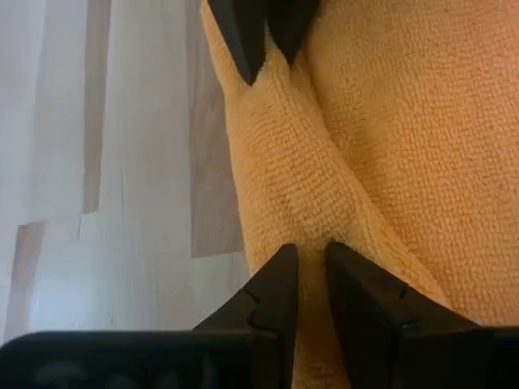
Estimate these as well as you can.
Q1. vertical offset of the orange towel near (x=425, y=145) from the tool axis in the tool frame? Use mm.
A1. up 31

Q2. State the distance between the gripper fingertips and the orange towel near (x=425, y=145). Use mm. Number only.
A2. 53

